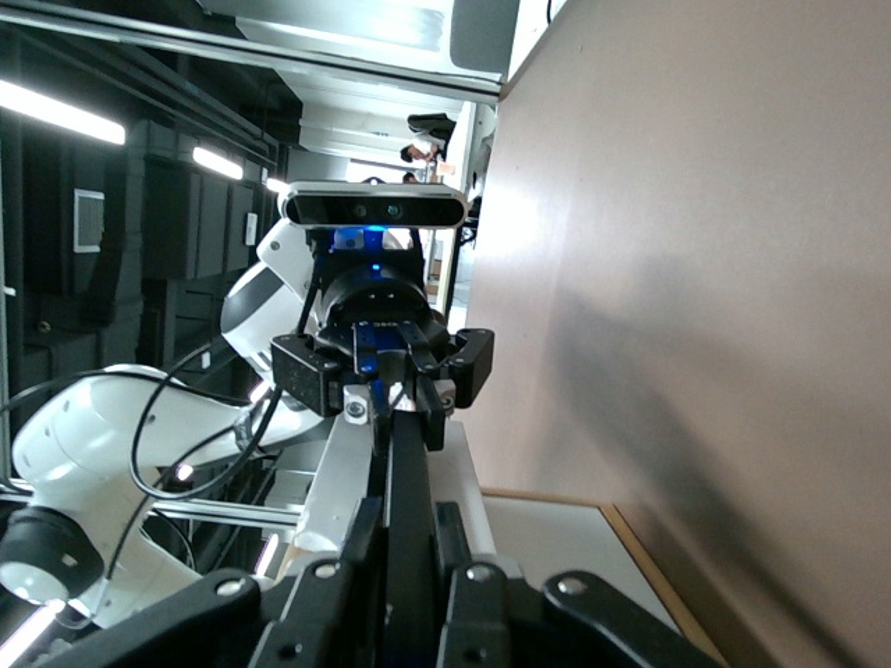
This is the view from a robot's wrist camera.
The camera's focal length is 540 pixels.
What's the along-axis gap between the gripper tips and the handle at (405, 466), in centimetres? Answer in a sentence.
The forward distance from the fingertips along the approach axis to the handle at (405, 466) is 1 centimetre.
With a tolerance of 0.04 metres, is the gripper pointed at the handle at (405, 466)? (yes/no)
Yes.
